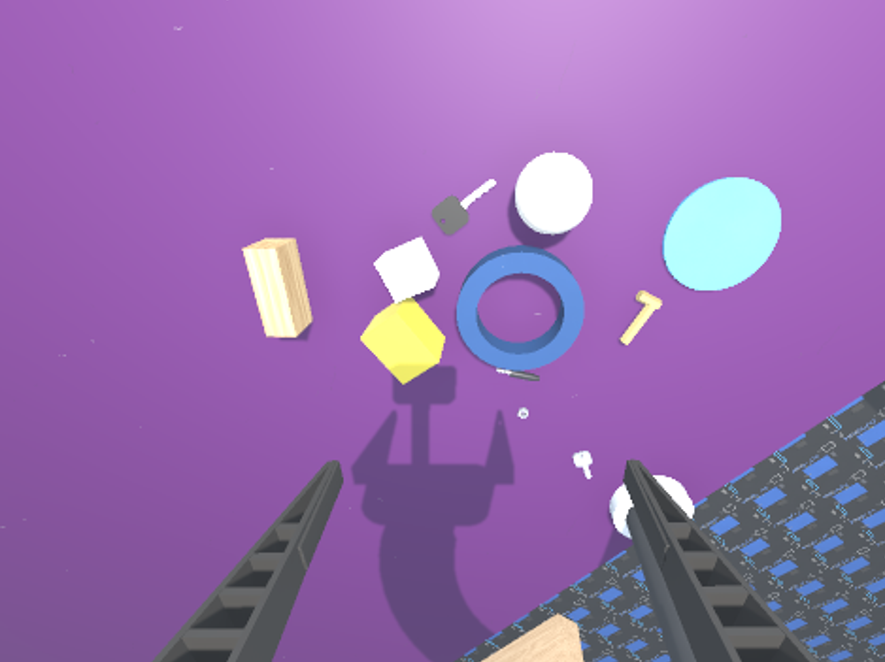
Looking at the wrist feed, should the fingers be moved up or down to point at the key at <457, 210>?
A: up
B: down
A
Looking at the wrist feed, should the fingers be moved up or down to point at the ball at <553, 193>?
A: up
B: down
A
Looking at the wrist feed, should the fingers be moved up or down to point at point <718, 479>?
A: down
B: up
A
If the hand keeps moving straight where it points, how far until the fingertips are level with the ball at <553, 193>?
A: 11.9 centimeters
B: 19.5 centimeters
B
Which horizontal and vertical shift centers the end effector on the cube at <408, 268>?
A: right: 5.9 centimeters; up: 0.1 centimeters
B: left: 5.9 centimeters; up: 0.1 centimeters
B
